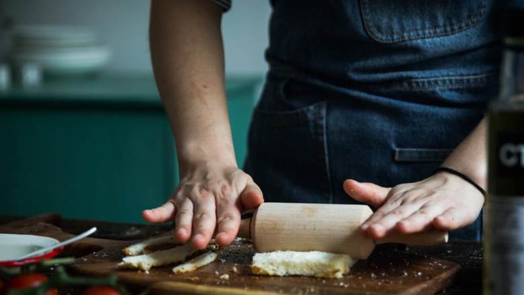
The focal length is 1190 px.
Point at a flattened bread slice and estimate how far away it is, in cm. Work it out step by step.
Position in the image: (301, 264)
Edges: (252, 264), (353, 264)
Size in the image = 353 − 252 = 101 px
True size ≈ 12.5 cm
Depth = focal length × true size / size in the image = 1190 × 12.5 / 101 = 147.3 cm
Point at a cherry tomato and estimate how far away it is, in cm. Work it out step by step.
Position in the image: (27, 281)
Edges: (7, 285), (46, 277)
Size in the image = √((46 − 7)² + (285 − 277)²) = 40 px
True size ≈ 4.3 cm
Depth = focal length × true size / size in the image = 1190 × 4.3 / 40 = 127.9 cm
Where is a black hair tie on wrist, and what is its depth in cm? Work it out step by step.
Position in the image: (462, 177)
Edges: (441, 166), (485, 191)
Size in the image = √((485 − 441)² + (191 − 166)²) = 51 px
True size ≈ 6.8 cm
Depth = focal length × true size / size in the image = 1190 × 6.8 / 51 = 158.7 cm
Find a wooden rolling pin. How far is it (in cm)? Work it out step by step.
Position in the image: (321, 229)
Edges: (240, 225), (446, 237)
Size in the image = √((446 − 240)² + (237 − 225)²) = 206 px
True size ≈ 26.6 cm
Depth = focal length × true size / size in the image = 1190 × 26.6 / 206 = 153.7 cm
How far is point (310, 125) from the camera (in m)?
1.90
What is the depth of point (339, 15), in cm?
185.1
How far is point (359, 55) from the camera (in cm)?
184.9
